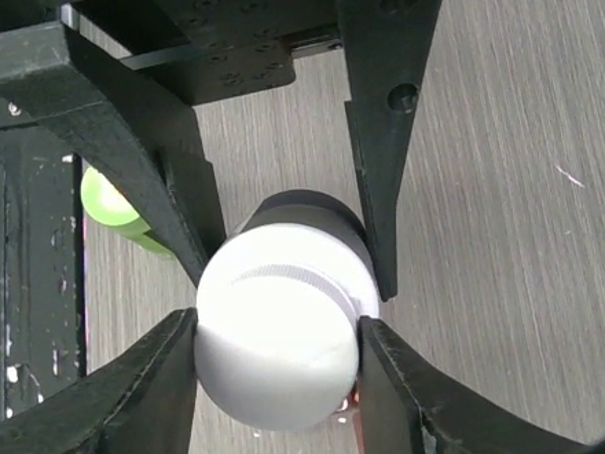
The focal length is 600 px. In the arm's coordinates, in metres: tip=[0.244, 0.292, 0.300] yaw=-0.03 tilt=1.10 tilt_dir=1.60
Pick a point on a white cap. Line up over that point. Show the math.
White cap: at (289, 293)
Going straight down, the gripper lands at: (274, 327)
Gap right in the image ≈ 0.006 m
Gap up in the image ≈ 0.006 m
Image right, in the arm's axes = (cos(yaw), sin(yaw)) = (cos(-0.03), sin(-0.03)) = (1.000, -0.030)
Image up, in the arm's axes = (-sin(yaw), cos(yaw)) = (0.030, 1.000)
Move = gap right × image right + gap up × image up = 0.006 × (1.000, -0.030) + 0.006 × (0.030, 1.000) = (0.006, 0.006) m
Target = tip + move = (0.244, 0.292) + (0.006, 0.006) = (0.250, 0.298) m
Length of the move = √(0.006² + 0.006²) = 0.008 m
Already lined up (within 0.02 m)? 0.008 < 0.02, so yes
